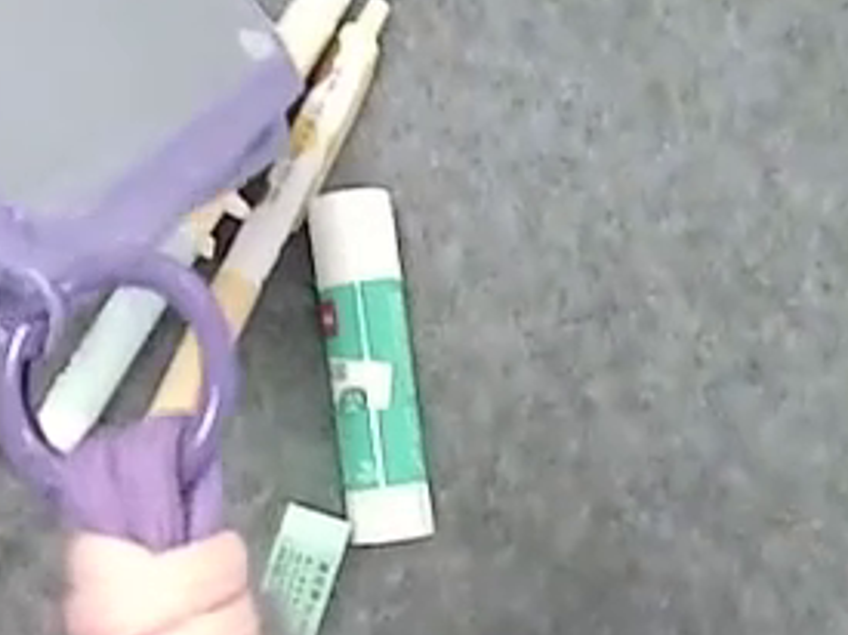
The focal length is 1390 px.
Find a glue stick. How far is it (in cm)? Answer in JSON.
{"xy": [353, 226], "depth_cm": 32.0}
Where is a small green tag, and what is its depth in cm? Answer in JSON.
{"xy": [312, 540], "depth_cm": 32.0}
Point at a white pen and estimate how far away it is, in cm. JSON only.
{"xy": [100, 365], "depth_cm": 30.5}
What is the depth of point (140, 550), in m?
0.130
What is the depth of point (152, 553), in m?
0.130
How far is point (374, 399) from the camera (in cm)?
31.7
